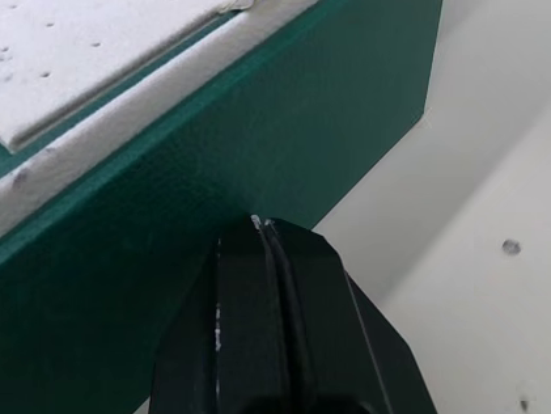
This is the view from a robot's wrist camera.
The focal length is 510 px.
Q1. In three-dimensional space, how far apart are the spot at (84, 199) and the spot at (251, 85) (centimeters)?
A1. 3.3 cm.

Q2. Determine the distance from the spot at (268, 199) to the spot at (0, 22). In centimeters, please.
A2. 6.5 cm.

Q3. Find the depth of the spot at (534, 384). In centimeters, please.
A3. 10.2 cm.

